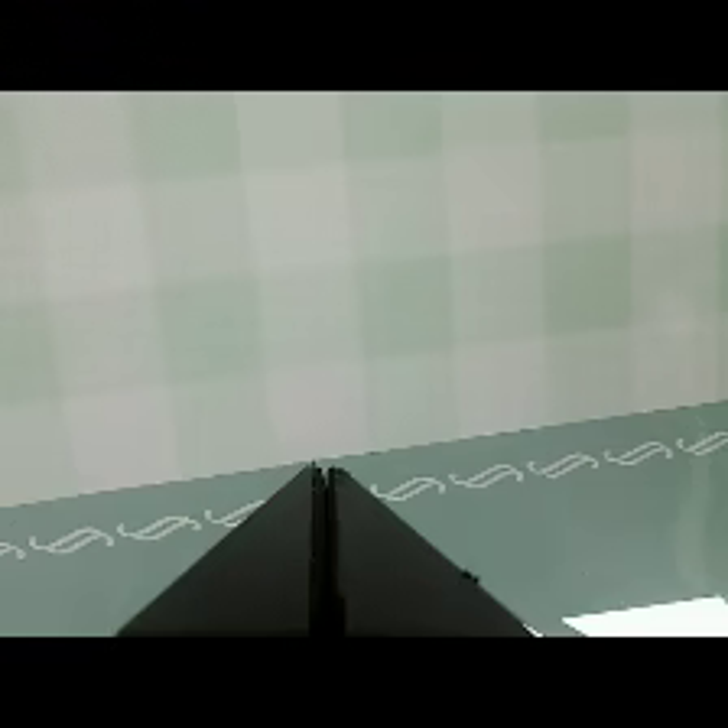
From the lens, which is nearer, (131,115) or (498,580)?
(131,115)

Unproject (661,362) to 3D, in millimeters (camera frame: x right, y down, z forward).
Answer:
(140, -6, 339)

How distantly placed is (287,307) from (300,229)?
31 millimetres

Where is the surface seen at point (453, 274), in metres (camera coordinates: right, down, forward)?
(0.046, -0.041, 0.316)

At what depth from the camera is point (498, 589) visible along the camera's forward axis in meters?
0.349

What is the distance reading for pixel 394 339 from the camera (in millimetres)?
318

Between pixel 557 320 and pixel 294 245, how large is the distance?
115mm

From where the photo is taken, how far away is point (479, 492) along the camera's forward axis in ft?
1.108

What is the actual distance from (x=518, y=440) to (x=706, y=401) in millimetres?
88

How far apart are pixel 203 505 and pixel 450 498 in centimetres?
10.5

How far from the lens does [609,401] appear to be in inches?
13.33

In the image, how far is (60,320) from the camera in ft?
0.971

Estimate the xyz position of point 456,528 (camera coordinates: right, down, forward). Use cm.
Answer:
(5.1, 6.6, 33.9)

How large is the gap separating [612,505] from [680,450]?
0.129 ft

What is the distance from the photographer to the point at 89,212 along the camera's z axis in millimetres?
290

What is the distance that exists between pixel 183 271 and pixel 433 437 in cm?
12.3

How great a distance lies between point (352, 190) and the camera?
30.3 centimetres

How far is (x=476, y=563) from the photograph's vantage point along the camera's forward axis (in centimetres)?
34.4

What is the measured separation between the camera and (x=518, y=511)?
34.3cm
